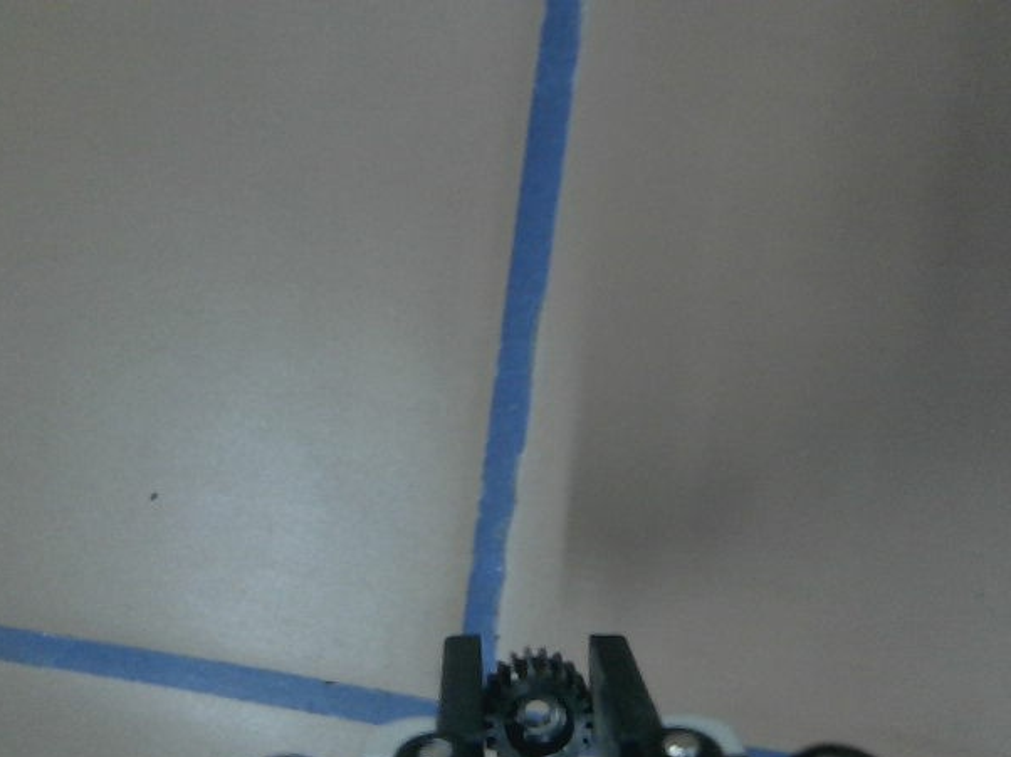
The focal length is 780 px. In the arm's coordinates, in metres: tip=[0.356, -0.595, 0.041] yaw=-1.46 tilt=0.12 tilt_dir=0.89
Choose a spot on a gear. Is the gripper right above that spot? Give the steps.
Gear: pixel (538, 712)
Going straight down, the gripper lands at: (534, 683)
Error right in the image: about 0.002 m
Error up in the image: about -0.003 m
Image right, in the arm's axes = (cos(yaw), sin(yaw)) = (cos(-1.46), sin(-1.46)) = (0.111, -0.994)
Image up, in the arm's axes = (-sin(yaw), cos(yaw)) = (0.994, 0.111)
Move = error right * image right + error up * image up = 0.002 * (0.111, -0.994) + (-0.003) * (0.994, 0.111) = (-0.003, -0.002) m
New position = tip + move = (0.356, -0.595) + (-0.003, -0.002) = (0.353, -0.597) m
Distance to move = sqrt((-0.003)^2 + (-0.002)^2) = 0.004 m
Lined up (within 0.02 m)? 0.004 < 0.02, so yes
